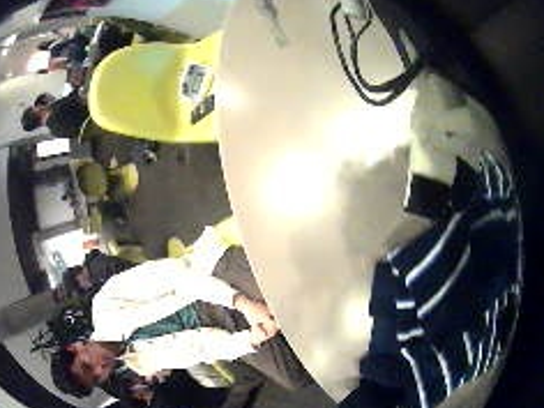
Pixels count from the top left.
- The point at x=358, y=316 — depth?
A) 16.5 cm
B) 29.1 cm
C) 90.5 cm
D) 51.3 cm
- A) 16.5 cm
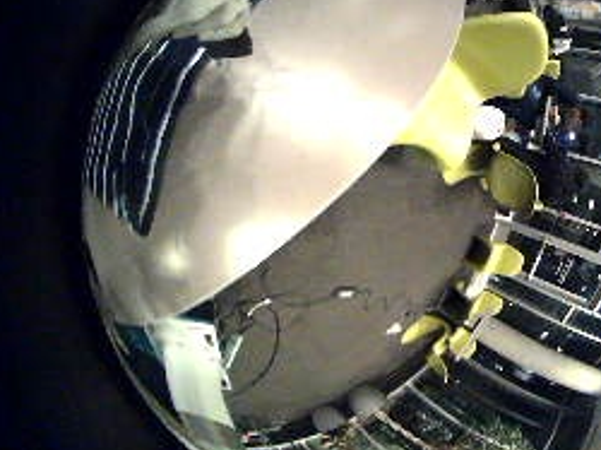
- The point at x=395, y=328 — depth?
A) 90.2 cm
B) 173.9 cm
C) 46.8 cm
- B) 173.9 cm
